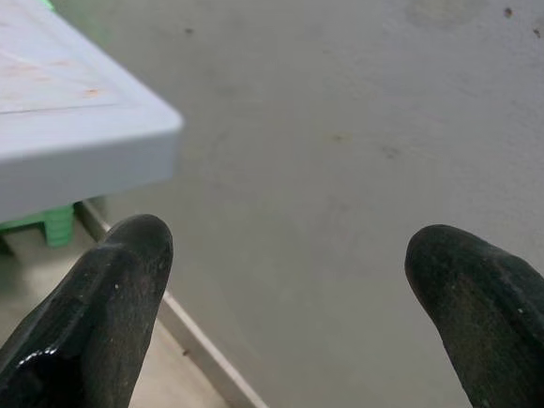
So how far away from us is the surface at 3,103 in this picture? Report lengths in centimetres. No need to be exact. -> I'd estimate 23 centimetres.
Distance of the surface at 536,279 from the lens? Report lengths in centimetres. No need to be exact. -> Depth: 7 centimetres.
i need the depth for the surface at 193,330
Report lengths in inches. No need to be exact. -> The surface at 193,330 sits about 35 inches away.
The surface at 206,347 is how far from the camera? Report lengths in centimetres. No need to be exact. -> That's 87 centimetres.
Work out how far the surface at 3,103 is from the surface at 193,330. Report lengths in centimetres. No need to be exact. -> 75 centimetres or so.
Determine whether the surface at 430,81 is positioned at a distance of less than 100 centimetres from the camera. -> yes
